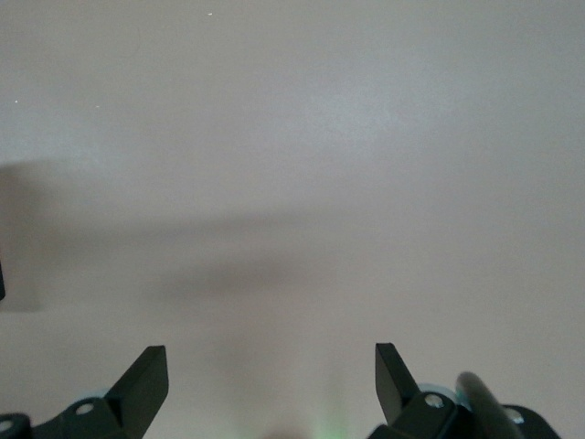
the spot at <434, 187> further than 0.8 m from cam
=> no
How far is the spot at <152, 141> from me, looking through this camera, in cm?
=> about 59.8 cm
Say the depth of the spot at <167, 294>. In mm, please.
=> about 644 mm
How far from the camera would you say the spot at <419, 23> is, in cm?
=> about 55.4 cm
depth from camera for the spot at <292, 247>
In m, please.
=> about 0.622 m
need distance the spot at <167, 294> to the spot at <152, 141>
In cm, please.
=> about 27.3 cm
